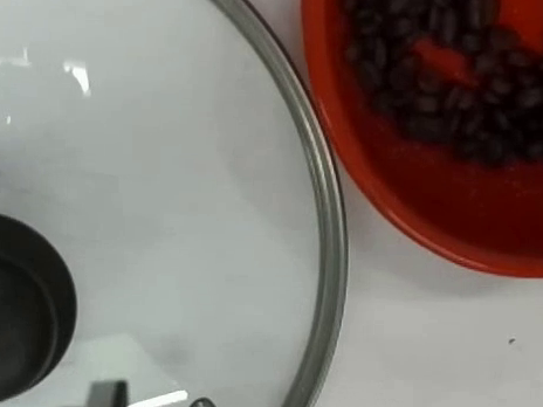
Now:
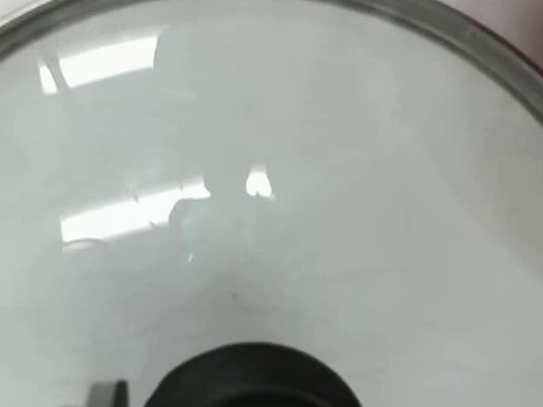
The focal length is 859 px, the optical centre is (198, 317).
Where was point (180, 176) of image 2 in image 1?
out of view
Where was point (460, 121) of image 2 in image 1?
[214, 68]
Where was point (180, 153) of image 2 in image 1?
out of view
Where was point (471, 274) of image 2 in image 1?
[199, 196]
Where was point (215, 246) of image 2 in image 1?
out of view
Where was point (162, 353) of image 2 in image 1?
out of view
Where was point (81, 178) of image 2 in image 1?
out of view
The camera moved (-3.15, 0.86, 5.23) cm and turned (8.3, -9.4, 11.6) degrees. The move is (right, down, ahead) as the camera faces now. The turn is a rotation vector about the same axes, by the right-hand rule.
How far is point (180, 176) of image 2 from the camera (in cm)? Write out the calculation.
Match in image 1: out of view, so can't triangulate
Depth: about 22.7 cm
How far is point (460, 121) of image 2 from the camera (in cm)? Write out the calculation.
Match in image 1: (214, 68)
Lens distortion: small
Without the rotation = (214, 68) rotated by (-8.3, 9.4, -11.6) degrees = (316, 183)
Shift in x = 316 - 460 = -144 px
Pixels from centre = 316 - 198 = 118 px
Depth = (focal length * move right - pixels from centre * move ahead) / shift = (859 * (-3.15) - 118 * 5.23) / (-144) = (-2705.85 - 617.14) / (-144) = -3322.99 / (-144) = 23.1 cm
